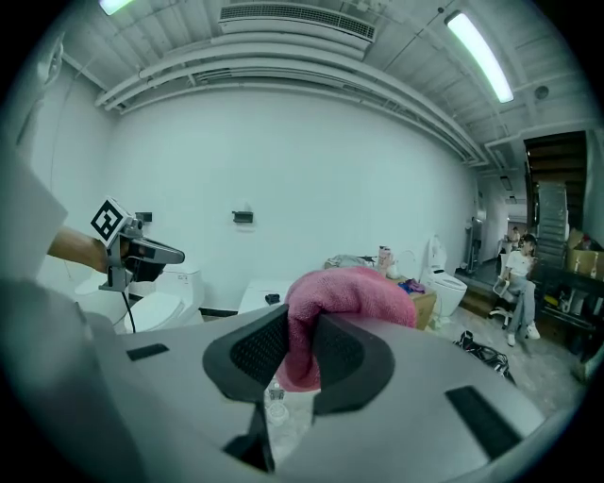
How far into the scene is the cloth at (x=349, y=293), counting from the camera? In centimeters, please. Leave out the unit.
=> 9
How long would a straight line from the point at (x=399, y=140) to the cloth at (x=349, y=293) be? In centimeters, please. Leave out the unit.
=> 222
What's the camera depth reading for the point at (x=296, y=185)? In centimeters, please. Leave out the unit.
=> 127
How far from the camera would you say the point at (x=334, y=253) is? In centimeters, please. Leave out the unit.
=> 142
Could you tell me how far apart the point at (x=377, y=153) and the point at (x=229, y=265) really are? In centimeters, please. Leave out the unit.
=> 197
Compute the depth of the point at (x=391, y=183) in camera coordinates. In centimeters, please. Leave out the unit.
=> 145
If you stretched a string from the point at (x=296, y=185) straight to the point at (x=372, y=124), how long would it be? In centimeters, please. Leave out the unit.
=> 124
